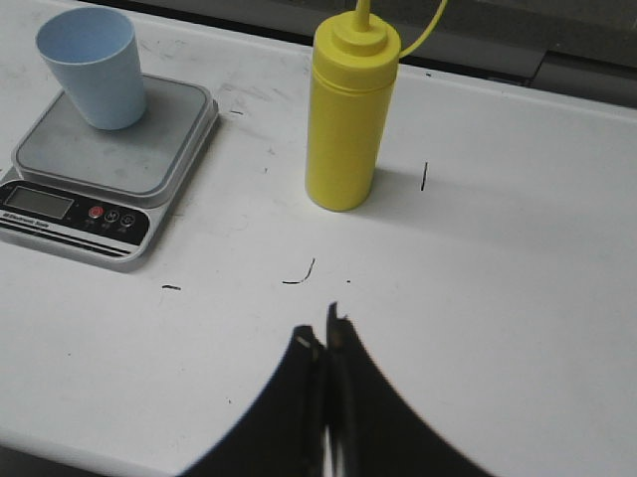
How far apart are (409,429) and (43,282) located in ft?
1.348

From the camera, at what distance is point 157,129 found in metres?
0.457

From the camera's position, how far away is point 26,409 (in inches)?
13.80

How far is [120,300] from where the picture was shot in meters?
0.401

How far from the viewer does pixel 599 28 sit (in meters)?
0.496

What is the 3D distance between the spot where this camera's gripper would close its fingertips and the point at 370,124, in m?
0.280

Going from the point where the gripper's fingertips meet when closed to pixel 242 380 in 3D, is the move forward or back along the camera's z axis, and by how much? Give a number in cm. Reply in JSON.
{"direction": "forward", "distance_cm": 25.5}

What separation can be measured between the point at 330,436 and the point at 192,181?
402 millimetres

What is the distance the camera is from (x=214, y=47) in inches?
23.11

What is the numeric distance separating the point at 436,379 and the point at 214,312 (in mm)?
183

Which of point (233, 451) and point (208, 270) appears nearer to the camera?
point (233, 451)

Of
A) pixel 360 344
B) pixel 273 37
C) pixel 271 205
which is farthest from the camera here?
pixel 273 37

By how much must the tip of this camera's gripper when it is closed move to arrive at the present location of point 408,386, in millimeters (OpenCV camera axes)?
(68, 89, 259)

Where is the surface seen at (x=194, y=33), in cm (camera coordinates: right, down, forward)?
(-14.7, -23.6, 59.9)

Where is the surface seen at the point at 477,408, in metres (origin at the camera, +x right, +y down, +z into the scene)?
(0.121, 0.136, 0.368)

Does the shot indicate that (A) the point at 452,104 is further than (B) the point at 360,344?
Yes

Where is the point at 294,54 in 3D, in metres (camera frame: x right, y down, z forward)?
(-0.026, -0.207, 0.589)

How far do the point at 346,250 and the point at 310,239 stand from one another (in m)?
0.035

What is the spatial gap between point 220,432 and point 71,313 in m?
0.154

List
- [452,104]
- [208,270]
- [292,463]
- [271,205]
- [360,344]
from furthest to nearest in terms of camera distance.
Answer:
[452,104]
[271,205]
[208,270]
[360,344]
[292,463]

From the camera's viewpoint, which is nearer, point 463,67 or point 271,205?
point 271,205

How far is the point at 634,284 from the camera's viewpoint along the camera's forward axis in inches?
17.22

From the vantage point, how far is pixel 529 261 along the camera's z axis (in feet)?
1.460

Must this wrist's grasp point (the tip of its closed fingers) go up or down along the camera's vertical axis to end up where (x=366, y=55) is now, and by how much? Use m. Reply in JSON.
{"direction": "up", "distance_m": 0.147}

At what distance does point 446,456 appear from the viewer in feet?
0.210

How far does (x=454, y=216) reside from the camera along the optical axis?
1.541 ft

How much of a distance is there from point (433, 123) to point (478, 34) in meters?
0.106
